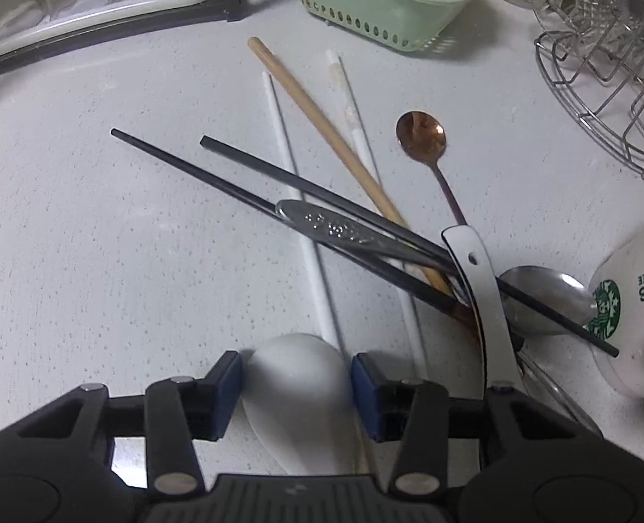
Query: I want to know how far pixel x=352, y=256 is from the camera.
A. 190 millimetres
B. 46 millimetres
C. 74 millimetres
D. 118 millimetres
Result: A
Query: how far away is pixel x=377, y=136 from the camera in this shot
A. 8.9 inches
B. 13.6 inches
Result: A
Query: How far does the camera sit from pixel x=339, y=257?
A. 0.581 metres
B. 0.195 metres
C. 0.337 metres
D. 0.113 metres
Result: B
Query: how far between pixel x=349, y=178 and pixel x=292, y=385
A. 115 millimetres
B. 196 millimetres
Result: A
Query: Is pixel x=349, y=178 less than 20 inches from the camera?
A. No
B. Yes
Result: B
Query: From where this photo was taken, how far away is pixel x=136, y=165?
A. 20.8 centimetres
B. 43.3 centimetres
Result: A
